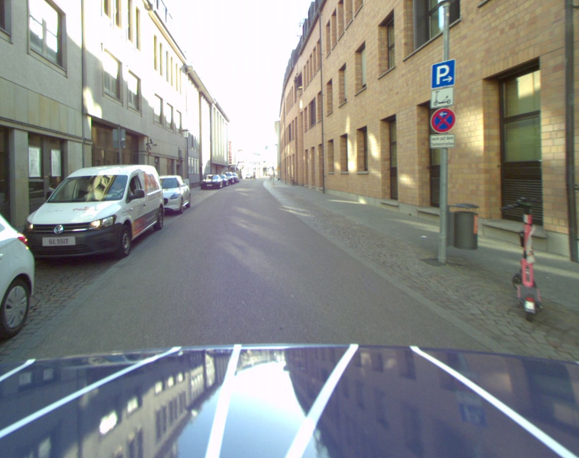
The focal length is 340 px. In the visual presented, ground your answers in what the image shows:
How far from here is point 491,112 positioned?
8048 mm

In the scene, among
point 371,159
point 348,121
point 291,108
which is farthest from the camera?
point 291,108

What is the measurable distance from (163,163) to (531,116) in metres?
21.1

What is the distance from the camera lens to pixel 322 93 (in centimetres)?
2283

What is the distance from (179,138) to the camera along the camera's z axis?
91.1 feet

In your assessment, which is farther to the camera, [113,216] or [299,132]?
[299,132]

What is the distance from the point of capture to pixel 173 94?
83.6ft

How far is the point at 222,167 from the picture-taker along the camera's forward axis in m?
61.9

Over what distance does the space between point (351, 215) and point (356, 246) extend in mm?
5643

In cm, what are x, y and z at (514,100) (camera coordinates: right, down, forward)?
(485, -286, 802)

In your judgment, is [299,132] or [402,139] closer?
[402,139]

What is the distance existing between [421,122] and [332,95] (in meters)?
12.5

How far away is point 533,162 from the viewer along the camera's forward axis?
7594mm

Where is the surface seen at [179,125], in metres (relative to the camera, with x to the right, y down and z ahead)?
(-9.76, -8.91, 28.04)

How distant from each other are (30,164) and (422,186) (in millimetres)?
11677

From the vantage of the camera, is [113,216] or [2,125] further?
[2,125]

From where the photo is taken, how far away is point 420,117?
35.9 feet

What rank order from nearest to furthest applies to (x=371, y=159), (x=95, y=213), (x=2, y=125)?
(x=95, y=213), (x=2, y=125), (x=371, y=159)

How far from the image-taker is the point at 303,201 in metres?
20.5

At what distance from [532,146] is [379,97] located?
7.08 m

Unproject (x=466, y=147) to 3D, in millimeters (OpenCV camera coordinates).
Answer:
(4153, -1993, 8777)

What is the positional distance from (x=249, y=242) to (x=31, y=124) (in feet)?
22.8

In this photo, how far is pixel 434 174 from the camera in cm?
1113
